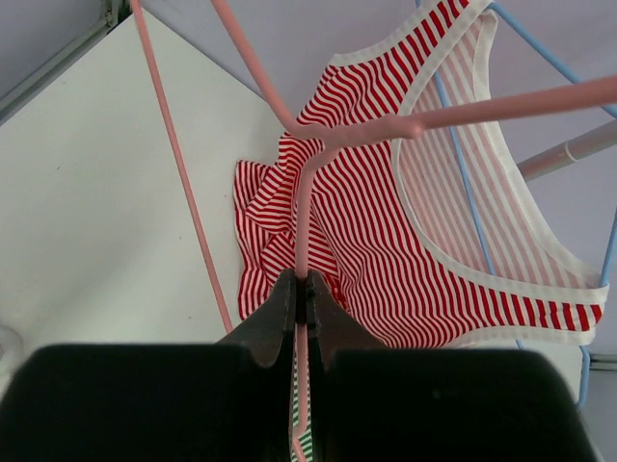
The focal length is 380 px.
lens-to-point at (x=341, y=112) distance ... 417 mm
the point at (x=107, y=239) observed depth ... 469 mm
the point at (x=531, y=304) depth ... 300 mm
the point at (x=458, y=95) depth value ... 321 mm
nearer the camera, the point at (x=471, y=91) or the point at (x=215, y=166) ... The point at (x=471, y=91)
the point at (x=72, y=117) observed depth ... 488 mm
